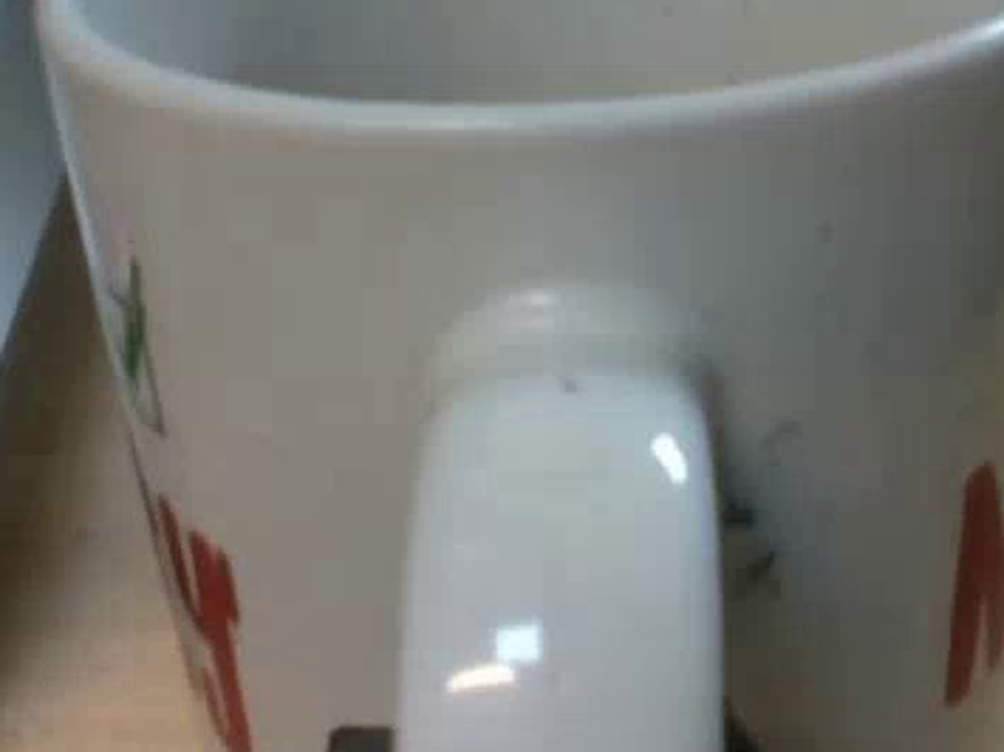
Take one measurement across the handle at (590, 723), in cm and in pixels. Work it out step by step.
Real size ≈ 1.7 cm
Edge pixels: (397, 723), (722, 723)
Size in pixels = 722 − 397 = 325 px
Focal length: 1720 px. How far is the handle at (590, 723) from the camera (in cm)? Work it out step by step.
Depth = focal length × real size ÷ size in pixels = 1720 × 1.7 ÷ 325 = 9.0 cm
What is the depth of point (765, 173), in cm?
11.0
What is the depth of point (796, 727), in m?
0.14
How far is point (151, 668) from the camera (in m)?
0.22
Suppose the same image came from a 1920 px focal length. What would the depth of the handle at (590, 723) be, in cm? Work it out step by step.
Depth = focal length × real size ÷ size in pixels = 1920 × 1.7 ÷ 325 = 10.0 cm
